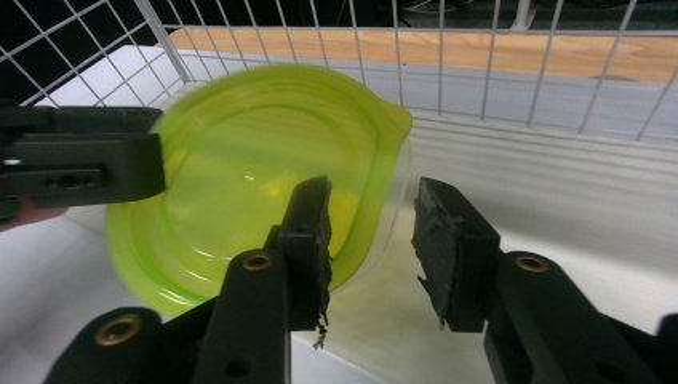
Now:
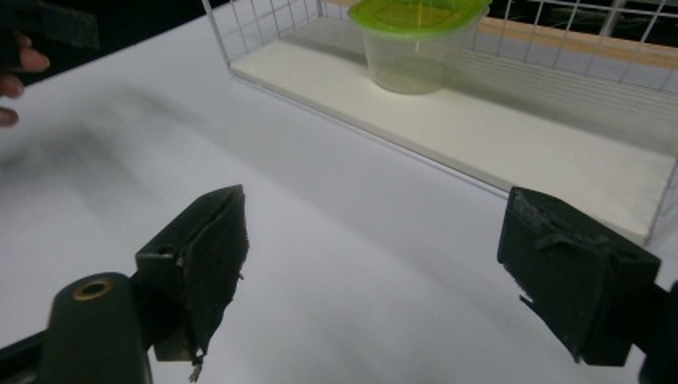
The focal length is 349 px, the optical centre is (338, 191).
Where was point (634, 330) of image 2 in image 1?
on the gripper
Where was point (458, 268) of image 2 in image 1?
out of view
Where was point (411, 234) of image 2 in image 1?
out of view
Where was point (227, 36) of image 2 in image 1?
hidden
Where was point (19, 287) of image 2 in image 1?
out of view
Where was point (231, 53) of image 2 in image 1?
hidden
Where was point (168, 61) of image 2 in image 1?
out of view
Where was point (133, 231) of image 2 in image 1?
out of view
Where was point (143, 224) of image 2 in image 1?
out of view
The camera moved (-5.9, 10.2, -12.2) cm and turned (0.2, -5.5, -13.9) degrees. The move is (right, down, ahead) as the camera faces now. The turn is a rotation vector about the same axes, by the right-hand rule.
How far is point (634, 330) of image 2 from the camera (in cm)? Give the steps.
Match in image 1: it moves with the camera, so can't triangulate
Depth ≈ 6.4 cm
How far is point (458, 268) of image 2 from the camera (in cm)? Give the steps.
Match in image 1: out of view, so can't triangulate
Depth ≈ 20.3 cm
